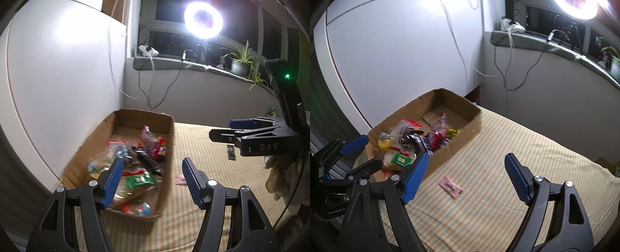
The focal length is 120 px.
true distance the pink packet at 450,186 to the green packet at 401,160: 10.7 centimetres
closer to viewer the pink packet at 450,186 vs the striped cloth at 523,145: the pink packet
foreground pick, the green packet at 401,160 vs the spot at 475,97: the green packet at 401,160
the spot at 514,116 camera range: 68.9 centimetres
depth to the spot at 443,124: 24.5 centimetres
straight-line distance the striped cloth at 523,145 to the spot at 443,124: 18.6 centimetres
lens-to-spot at 479,189 distance: 19.8 centimetres
